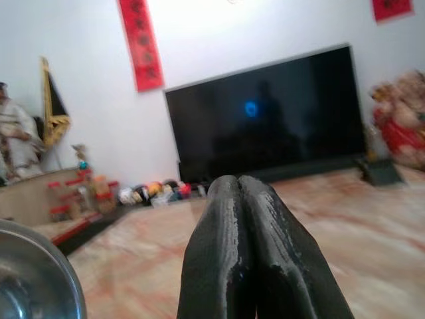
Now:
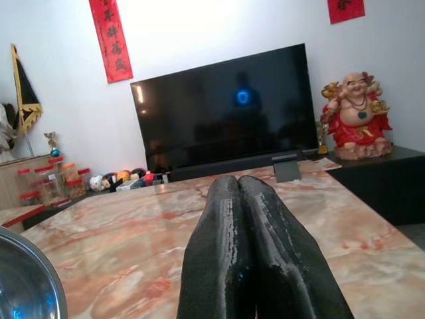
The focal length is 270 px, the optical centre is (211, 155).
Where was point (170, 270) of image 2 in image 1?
hidden
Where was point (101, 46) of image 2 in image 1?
[132, 55]
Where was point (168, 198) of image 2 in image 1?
hidden
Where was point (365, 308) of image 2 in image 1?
out of view
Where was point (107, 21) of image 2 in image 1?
[138, 31]
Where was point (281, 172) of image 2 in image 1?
[379, 175]
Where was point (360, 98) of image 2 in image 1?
[417, 98]
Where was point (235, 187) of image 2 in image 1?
on the gripper
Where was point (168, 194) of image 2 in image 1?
hidden
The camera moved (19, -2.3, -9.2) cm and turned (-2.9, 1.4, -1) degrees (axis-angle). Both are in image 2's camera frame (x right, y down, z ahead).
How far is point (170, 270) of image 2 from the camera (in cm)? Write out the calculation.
Match in image 1: hidden, so can't triangulate
Depth by eye ≈ 40.0 cm
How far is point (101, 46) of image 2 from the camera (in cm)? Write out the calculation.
Match in image 1: (132, 55)
Lens distortion: small
Without the rotation = (132, 55) rotated by (2.9, -1.4, 1) degrees = (125, 37)
Shift in x = 125 - 101 = 24 px
Pixels from centre = 125 - 211 = -86 px
Depth = (focal length · move right - pixels from centre · move ahead) / shift = (270 · 19 - (-86) · (-9.2)) / 24 = (5130 - 791.2) / 24 = 4338.8 / 24 = 180.8 cm
